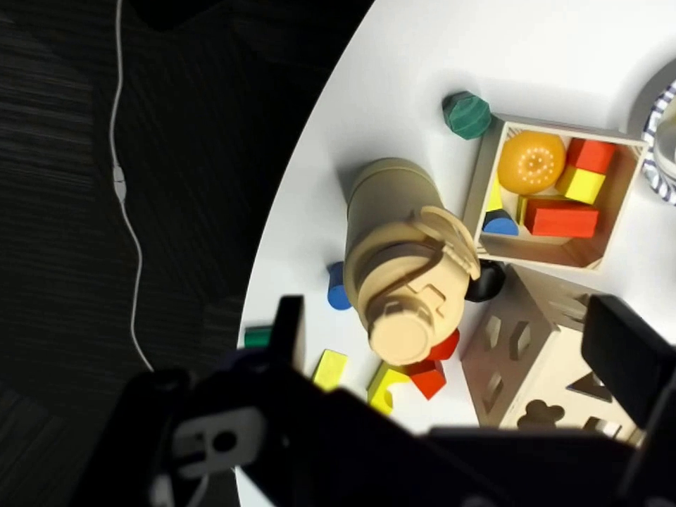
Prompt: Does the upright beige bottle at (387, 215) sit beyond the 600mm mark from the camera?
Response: no

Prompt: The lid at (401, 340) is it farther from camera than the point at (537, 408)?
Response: no

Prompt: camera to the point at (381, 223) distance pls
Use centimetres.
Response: Somewhere near 36.5cm.

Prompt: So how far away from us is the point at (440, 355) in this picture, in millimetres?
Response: About 577mm.

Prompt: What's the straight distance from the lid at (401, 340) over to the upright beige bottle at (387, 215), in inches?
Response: Straight line: 4.1in.

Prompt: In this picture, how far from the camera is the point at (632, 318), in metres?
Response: The depth is 0.136m.

